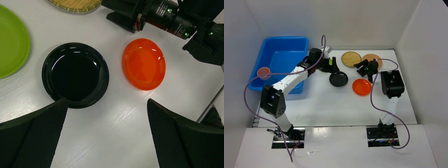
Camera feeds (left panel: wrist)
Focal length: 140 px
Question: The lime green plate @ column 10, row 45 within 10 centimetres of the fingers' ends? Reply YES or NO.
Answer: NO.

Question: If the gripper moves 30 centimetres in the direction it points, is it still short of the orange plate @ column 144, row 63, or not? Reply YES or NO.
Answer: NO.

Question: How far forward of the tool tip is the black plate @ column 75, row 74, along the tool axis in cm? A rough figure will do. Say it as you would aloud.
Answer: Fourteen centimetres.

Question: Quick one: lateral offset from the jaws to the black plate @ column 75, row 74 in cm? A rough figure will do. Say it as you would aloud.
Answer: Left eight centimetres.

